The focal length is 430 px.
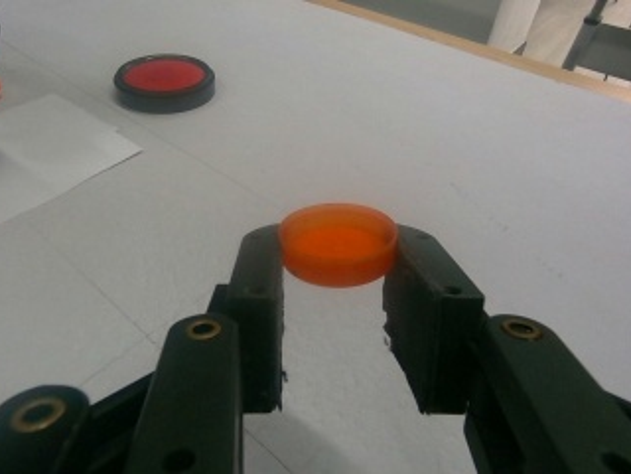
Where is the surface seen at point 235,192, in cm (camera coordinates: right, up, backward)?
(-4.3, 2.4, -22.9)

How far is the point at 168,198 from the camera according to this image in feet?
0.723

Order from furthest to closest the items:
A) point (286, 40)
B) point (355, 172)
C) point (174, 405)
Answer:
point (286, 40)
point (355, 172)
point (174, 405)

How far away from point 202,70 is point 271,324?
0.277m

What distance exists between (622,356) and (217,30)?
1.283 ft

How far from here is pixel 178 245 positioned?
19.7 centimetres

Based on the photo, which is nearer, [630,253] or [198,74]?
[630,253]

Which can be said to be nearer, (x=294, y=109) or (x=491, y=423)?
(x=491, y=423)

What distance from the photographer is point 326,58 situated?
37.0cm

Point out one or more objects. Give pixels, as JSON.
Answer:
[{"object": "flat orange cap", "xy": [338, 243]}]

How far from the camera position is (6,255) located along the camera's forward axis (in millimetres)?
183

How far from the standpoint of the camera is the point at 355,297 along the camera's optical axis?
185mm

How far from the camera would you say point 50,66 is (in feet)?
1.040

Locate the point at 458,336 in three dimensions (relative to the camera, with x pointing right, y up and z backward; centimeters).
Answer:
(2.4, -1.7, -7.4)

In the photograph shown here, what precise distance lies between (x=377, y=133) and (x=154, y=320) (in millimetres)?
188

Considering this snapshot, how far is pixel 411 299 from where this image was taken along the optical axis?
0.276 ft

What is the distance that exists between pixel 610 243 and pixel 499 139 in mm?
101

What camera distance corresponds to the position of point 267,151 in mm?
260
